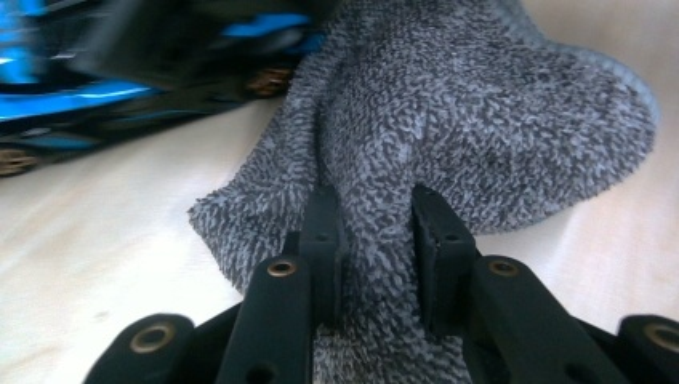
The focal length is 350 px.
depth of the surface at column 341, row 61
Options: 4in | 7in
-> 4in
Which object has the greater depth, the surface at column 345, row 133 or the surface at column 257, row 285?
Options: the surface at column 257, row 285 | the surface at column 345, row 133
-> the surface at column 345, row 133
Along the viewing direction, how far away is the surface at column 391, row 188?
Options: 3in | 5in
-> 3in
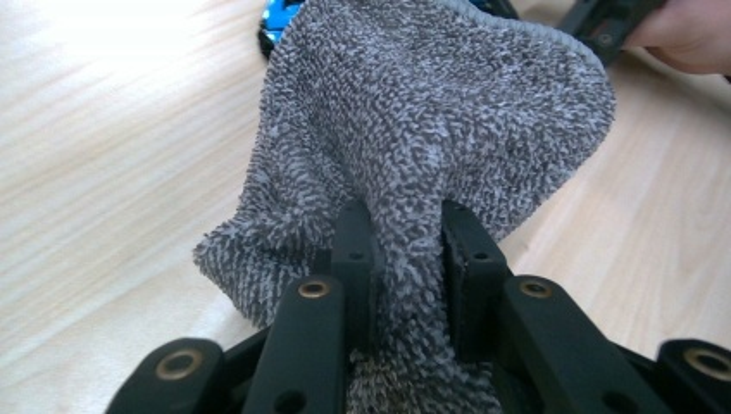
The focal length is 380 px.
depth of the surface at column 416, row 226
Options: 3in | 1in | 2in
-> 3in
Which object has the greater depth, the surface at column 16, row 112 or the surface at column 611, row 47?
Options: the surface at column 611, row 47 | the surface at column 16, row 112
-> the surface at column 611, row 47
Along the viewing direction, how far away is the surface at column 547, row 247?
Options: 8in | 15in
-> 8in
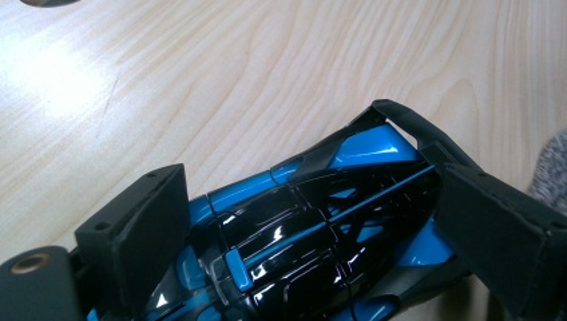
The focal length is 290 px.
depth of the surface at column 96, row 24
Options: 14in | 7in
-> 7in
Which object has the greater depth, the surface at column 458, row 91 or the surface at column 63, row 157?
Options: the surface at column 63, row 157 | the surface at column 458, row 91
-> the surface at column 458, row 91
Along the viewing direction, how far away is the surface at column 46, row 207?
Options: 7in | 13in | 9in | 5in
-> 5in
